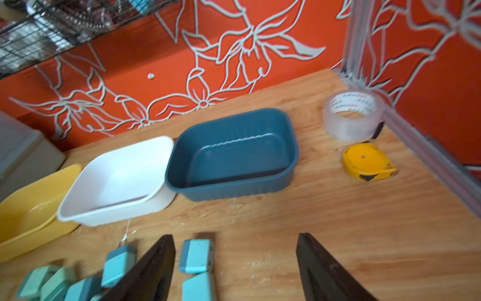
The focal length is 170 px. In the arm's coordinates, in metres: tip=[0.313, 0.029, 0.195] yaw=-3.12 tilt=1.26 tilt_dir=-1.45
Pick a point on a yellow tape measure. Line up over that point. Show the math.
Yellow tape measure: at (365, 161)
Where the gripper would land: (275, 291)
Offset right in the image ≈ 0.169 m
Offset up in the image ≈ 0.147 m
Image right, in the arm's axes = (cos(yaw), sin(yaw)) = (cos(-3.12), sin(-3.12)) = (-1.000, -0.022)
Image up, in the arm's axes = (-sin(yaw), cos(yaw)) = (0.022, -1.000)
Move = offset right · image right + offset up · image up = 0.169 · (-1.000, -0.022) + 0.147 · (0.022, -1.000) = (-0.166, -0.151) m
Goal = tip + move = (0.313, 0.029) + (-0.166, -0.151) = (0.147, -0.122) m
Length of the move = √((-0.166)² + (-0.151)²) = 0.224 m
Lined up before the move (within 0.02 m)? 0.224 ≥ 0.02, so no
